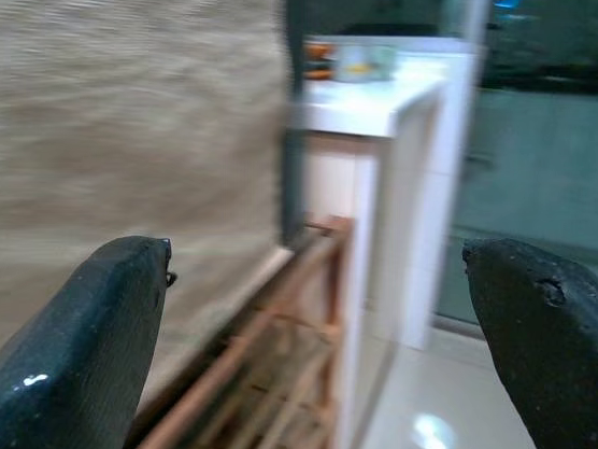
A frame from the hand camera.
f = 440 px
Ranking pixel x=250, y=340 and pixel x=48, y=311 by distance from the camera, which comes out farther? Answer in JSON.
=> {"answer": "pixel x=250, y=340"}
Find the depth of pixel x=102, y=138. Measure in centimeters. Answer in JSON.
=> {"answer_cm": 21.4}
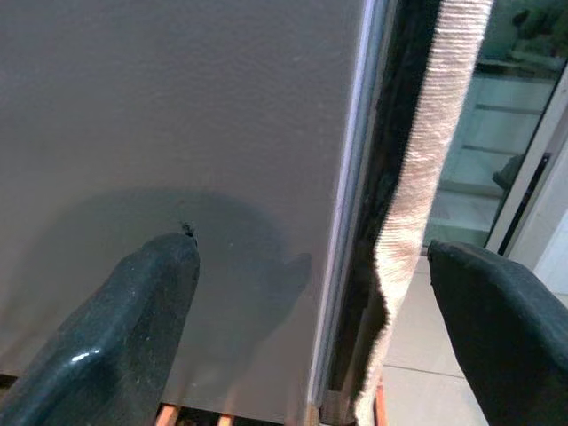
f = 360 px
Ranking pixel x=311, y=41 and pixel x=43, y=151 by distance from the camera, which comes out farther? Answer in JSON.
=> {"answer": "pixel x=43, y=151"}
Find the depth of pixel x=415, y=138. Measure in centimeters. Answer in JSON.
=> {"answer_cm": 12.5}
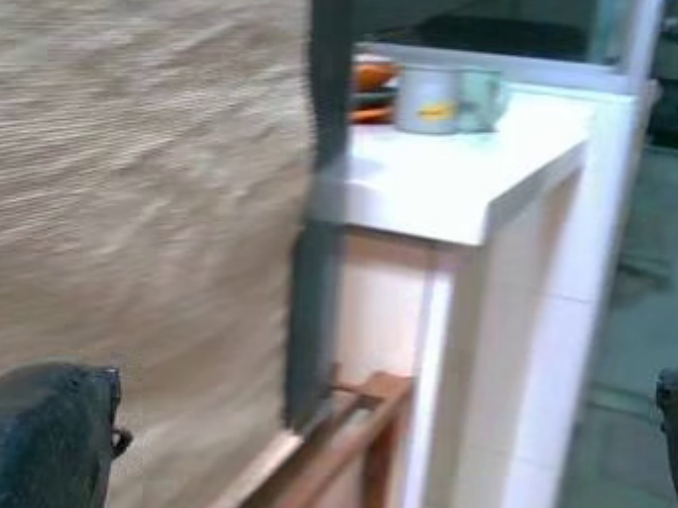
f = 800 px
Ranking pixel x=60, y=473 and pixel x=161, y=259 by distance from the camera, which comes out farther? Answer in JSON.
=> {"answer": "pixel x=161, y=259"}
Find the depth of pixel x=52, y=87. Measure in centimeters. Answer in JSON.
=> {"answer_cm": 25.2}
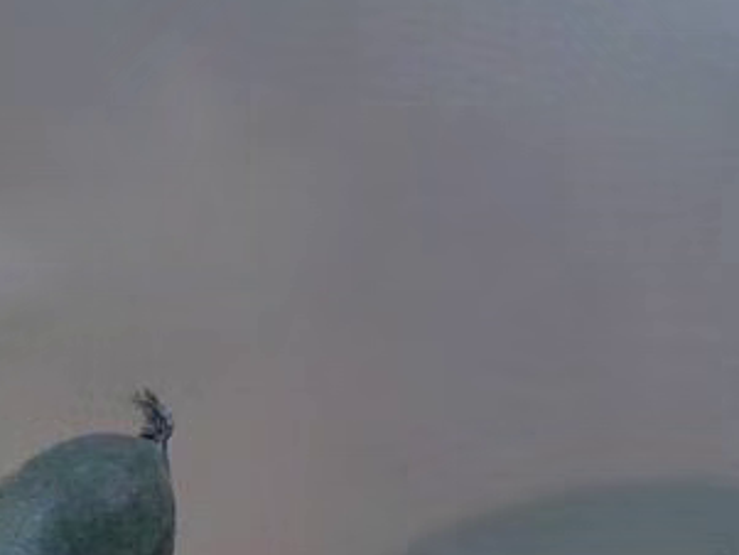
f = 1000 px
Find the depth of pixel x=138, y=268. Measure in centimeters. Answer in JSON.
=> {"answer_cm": 26.5}
